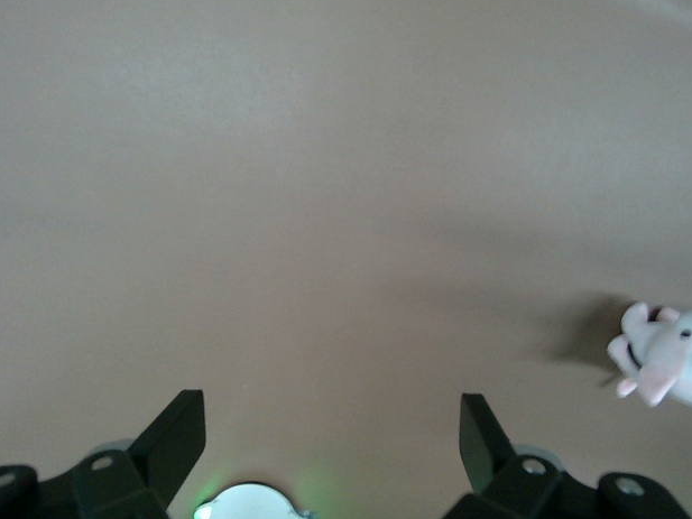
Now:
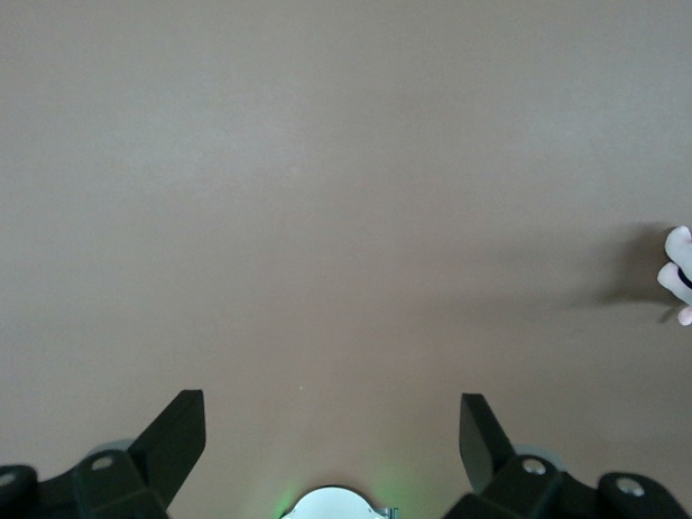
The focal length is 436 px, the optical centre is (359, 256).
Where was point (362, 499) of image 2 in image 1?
[285, 499]
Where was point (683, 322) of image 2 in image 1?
[620, 392]
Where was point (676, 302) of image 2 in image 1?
[619, 372]
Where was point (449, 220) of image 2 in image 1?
[424, 252]
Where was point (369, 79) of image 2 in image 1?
[374, 92]
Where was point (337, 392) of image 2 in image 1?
[278, 396]
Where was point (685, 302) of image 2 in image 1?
[627, 374]
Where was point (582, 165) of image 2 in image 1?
[565, 226]
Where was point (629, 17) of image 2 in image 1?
[644, 91]
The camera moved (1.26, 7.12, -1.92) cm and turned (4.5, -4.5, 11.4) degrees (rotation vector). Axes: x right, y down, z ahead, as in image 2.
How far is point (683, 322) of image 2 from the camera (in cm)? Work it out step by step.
Match in image 1: (620, 392)
Lens distortion: small
With the camera's turn undone = (620, 392) rotated by (-4.5, 4.5, -11.4) degrees = (704, 376)
Disparity in y = 376 - 322 = 54 px
Pixels from centre = 376 - 256 = 120 px
Depth = (focal length * move down - pixels from centre * move ahead) / disparity = (436 * 7.12 - 120 * (-1.92)) / 54 = (3104.32 - (-230.4)) / 54 = 3334.72 / 54 = 61.8 cm
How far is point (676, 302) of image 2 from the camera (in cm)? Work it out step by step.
Match in image 1: (619, 372)
Lens distortion: small
With the camera's turn undone = (619, 372) rotated by (-4.5, 4.5, -11.4) degrees = (697, 355)
Disparity in y = 355 - 302 = 53 px
Pixels from centre = 355 - 256 = 99 px
Depth = (focal length * move down - pixels from centre * move ahead) / disparity = (436 * 7.12 - 99 * (-1.92)) / 53 = (3104.32 - (-190.08)) / 53 = 3294.4 / 53 = 62.2 cm
